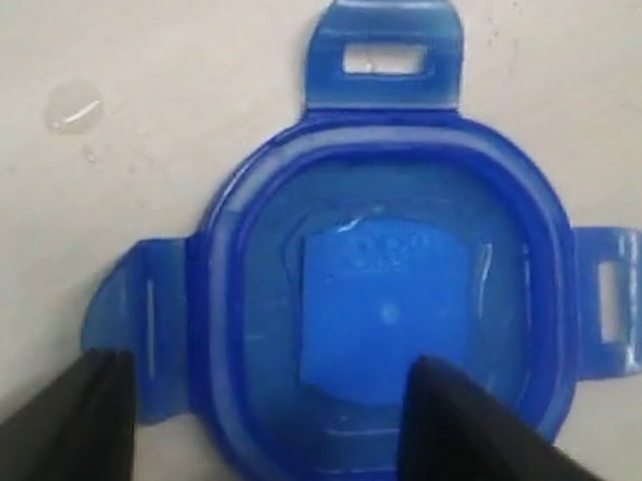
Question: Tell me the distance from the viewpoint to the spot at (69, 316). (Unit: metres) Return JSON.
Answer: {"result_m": 0.137}

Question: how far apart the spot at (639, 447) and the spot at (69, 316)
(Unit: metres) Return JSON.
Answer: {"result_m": 0.125}

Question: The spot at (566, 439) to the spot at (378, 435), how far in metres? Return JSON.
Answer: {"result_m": 0.043}

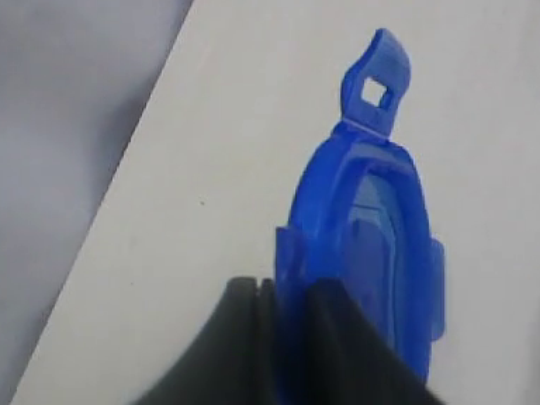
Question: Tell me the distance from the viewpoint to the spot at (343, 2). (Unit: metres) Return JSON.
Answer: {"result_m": 0.437}

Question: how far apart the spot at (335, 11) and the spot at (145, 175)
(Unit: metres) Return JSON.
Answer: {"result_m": 0.172}

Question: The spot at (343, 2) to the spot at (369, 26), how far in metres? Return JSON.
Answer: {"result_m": 0.030}

